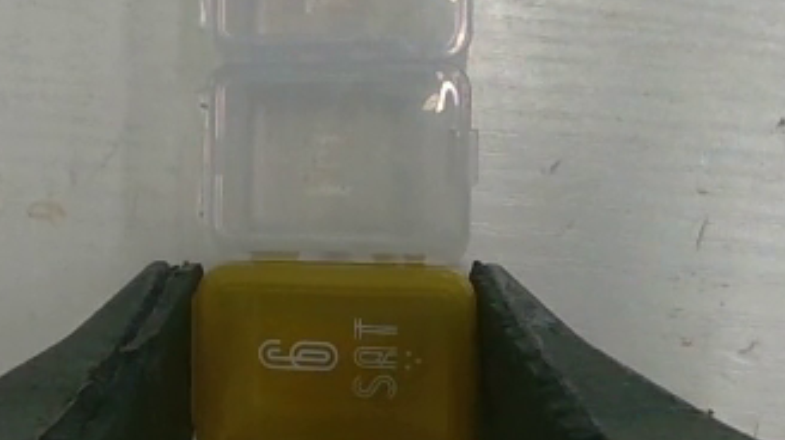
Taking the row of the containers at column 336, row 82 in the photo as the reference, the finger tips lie below it.
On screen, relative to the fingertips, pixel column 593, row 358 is lower.
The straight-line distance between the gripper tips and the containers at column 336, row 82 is 3.4 cm.
